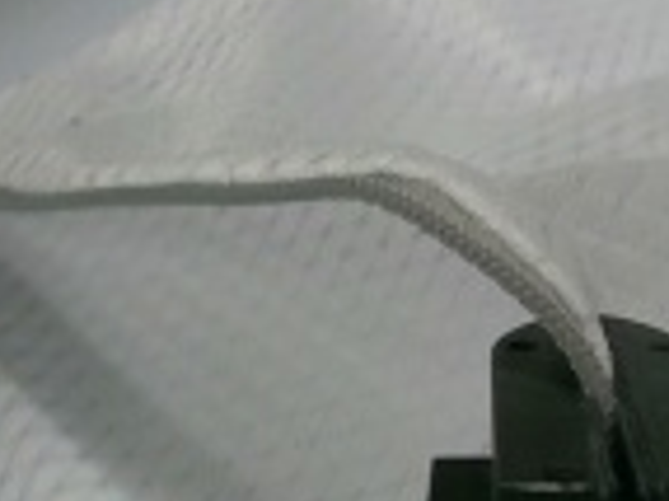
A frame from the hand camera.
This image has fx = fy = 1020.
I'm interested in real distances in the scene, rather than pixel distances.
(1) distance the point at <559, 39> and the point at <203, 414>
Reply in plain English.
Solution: approx 0.115 meters
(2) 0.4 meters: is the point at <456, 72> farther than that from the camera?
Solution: No.
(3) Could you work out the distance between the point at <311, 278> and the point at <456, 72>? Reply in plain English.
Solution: I get 0.063 meters.
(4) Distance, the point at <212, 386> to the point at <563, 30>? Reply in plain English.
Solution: Roughly 0.113 meters.
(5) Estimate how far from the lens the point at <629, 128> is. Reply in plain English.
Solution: Roughly 0.203 meters from the viewpoint.
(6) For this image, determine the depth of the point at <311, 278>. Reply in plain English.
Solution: I'd say 0.187 meters.
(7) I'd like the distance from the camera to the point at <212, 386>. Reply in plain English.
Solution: The camera is 0.175 meters from the point at <212, 386>.
